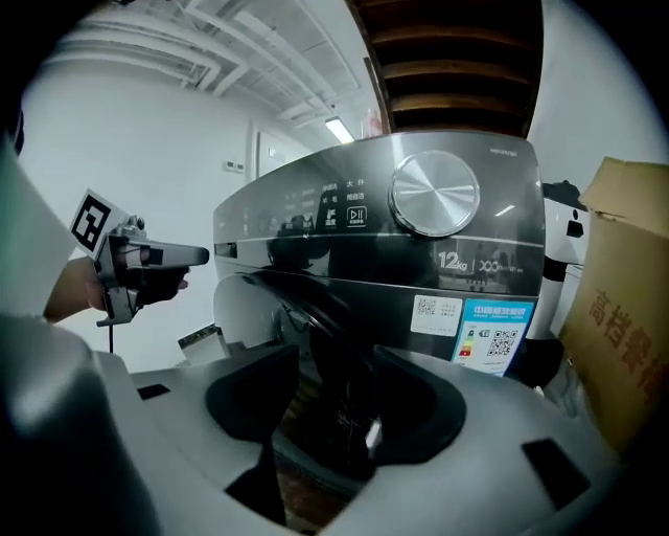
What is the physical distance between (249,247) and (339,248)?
16.2 centimetres

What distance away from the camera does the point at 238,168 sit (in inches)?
48.61

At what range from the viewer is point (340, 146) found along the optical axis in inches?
5.04

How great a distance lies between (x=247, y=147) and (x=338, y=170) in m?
1.85

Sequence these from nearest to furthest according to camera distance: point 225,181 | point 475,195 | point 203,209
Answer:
point 475,195 < point 203,209 < point 225,181

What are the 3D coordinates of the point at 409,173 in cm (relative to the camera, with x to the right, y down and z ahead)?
(5.1, -6.8, 9.5)

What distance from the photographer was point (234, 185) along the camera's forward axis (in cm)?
123.9

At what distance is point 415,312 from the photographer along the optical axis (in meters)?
0.12

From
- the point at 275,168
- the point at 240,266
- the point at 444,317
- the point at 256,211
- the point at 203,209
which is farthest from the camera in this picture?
the point at 275,168

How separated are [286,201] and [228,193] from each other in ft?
4.99

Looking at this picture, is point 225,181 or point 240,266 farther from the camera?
point 225,181

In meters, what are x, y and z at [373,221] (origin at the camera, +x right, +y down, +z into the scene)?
(0.031, -0.040, 0.125)

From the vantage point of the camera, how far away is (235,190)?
1253 millimetres

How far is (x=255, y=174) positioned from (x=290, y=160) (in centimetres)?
63.4

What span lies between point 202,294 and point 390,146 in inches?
60.61

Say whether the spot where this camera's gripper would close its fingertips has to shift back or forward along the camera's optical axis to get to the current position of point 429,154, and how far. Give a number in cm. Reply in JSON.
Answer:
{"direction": "back", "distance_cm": 1.9}

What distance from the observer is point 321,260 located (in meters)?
0.16

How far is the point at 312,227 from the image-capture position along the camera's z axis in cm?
15.6

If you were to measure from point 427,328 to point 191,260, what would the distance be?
0.859 feet

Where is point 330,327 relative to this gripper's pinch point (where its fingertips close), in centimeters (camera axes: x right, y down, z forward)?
(0.2, -0.1, 3.1)

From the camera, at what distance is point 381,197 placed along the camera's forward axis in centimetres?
11.9

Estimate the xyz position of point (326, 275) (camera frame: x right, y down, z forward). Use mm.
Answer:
(-10, 6, 158)

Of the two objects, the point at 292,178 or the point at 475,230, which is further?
the point at 292,178

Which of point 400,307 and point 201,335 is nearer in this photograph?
point 400,307

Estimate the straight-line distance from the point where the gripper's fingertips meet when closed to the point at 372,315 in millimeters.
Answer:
54

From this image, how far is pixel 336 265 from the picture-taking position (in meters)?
0.15

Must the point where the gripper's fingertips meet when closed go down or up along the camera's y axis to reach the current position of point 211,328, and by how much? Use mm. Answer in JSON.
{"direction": "down", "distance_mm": 457}
